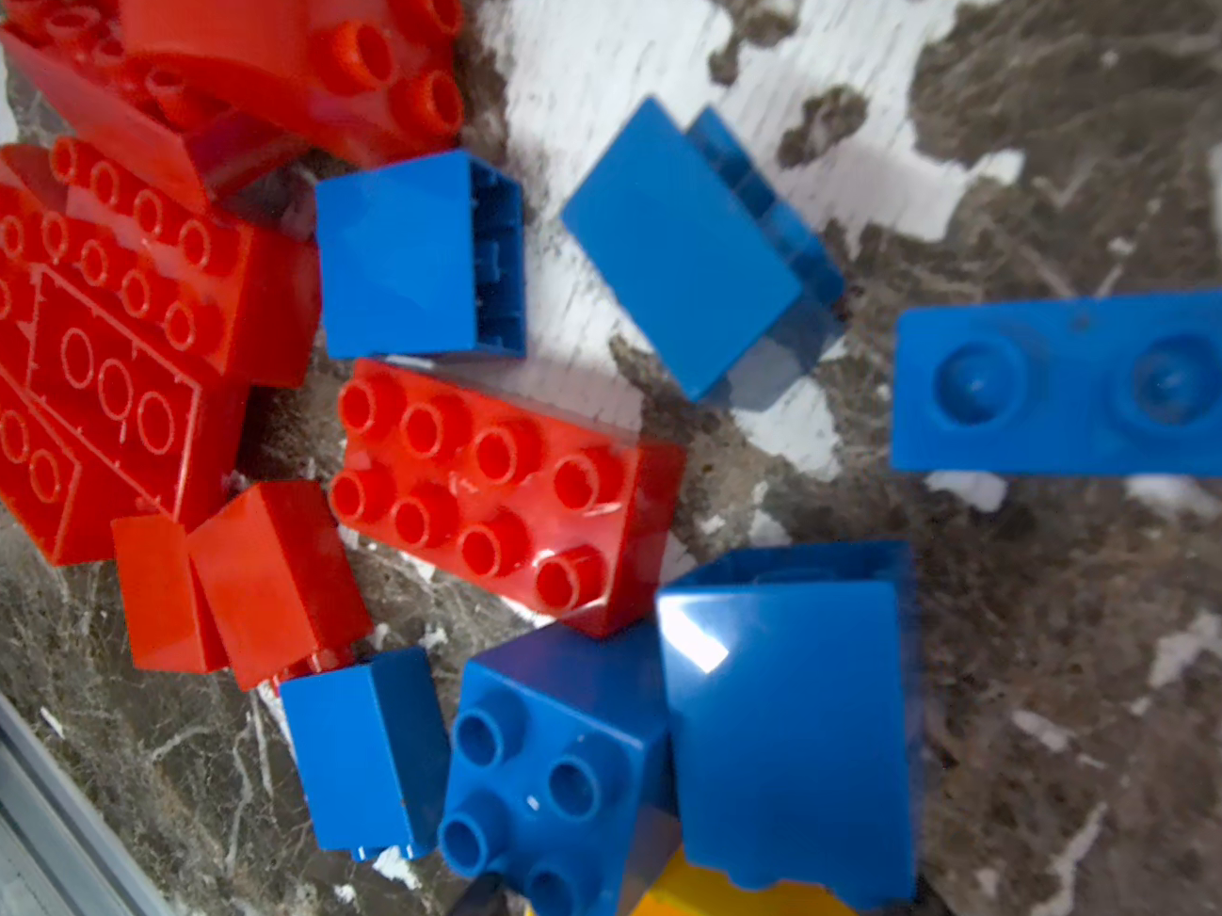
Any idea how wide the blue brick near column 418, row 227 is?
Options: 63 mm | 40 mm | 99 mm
40 mm
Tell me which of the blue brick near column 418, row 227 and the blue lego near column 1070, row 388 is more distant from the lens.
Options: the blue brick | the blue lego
the blue brick
